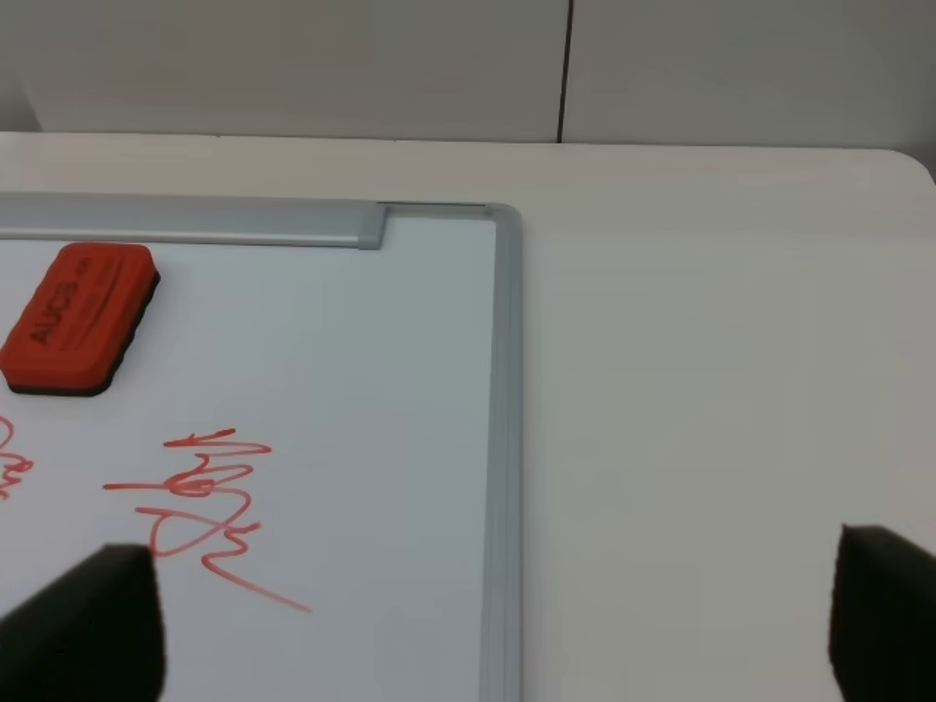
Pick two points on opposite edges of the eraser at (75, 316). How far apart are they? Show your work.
Real span ≈ 6.3 cm
Edges: (33, 295), (129, 344)
Span in the image = √((129 − 33)² + (344 − 295)²) = 108 px
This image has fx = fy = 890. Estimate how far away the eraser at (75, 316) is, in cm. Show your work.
Depth = focal length × real span / span in the image = 890 × 6.3 / 108 = 51.9 cm
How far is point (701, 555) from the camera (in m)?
0.418
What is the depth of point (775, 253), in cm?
57.1
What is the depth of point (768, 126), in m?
0.643
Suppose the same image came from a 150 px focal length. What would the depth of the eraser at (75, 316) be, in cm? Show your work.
Depth = focal length × real span / span in the image = 150 × 6.3 / 108 = 8.8 cm
